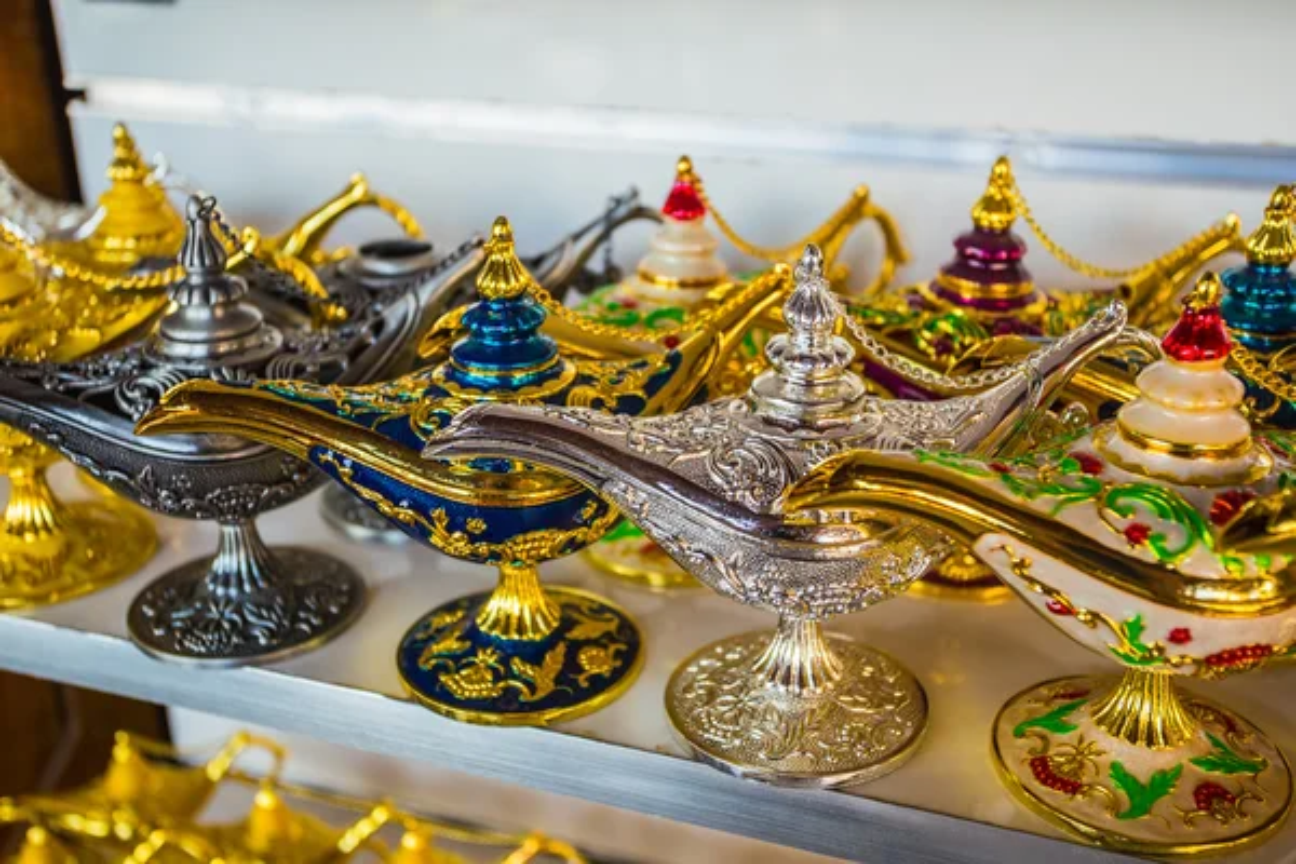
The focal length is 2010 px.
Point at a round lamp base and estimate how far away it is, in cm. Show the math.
Pixel: (1141, 776)
Opposite edges: (994, 741), (1290, 806)
Span in the image = √((1290 - 994)² + (806 - 741)²) = 303 px
True span ≈ 7.2 cm
Depth = focal length · true span / span in the image = 2010 · 7.2 / 303 = 47.8 cm
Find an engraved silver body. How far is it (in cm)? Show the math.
Pixel: (787, 551)
Opposite edges: (716, 759), (813, 247)
Span in the image = √((813 - 716)² + (759 - 247)²) = 521 px
True span ≈ 12.2 cm
Depth = focal length · true span / span in the image = 2010 · 12.2 / 521 = 47.1 cm
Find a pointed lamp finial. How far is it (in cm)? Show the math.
Pixel: (811, 301)
Opposite edges: (808, 245), (813, 344)
Span in the image = √((813 - 808)² + (344 - 245)²) = 99 px
True span ≈ 2.3 cm
Depth = focal length · true span / span in the image = 2010 · 2.3 / 99 = 46.7 cm
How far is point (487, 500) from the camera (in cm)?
49.2
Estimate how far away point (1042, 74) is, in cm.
62.7
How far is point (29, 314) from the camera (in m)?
0.578
